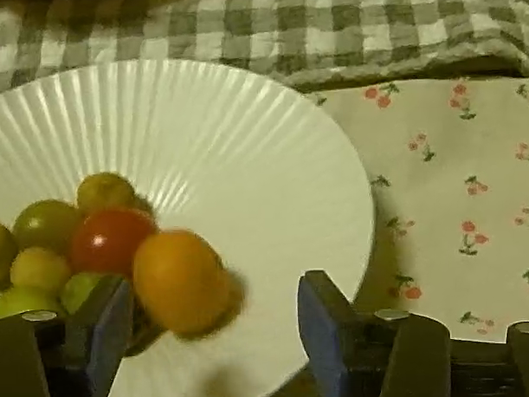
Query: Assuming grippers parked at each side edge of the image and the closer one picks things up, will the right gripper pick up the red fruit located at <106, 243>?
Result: No.
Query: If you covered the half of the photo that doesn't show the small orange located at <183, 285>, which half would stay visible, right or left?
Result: Left.
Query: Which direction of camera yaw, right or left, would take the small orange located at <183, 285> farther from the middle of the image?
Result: Right.
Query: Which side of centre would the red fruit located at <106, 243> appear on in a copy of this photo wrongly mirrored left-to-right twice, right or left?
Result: Left.
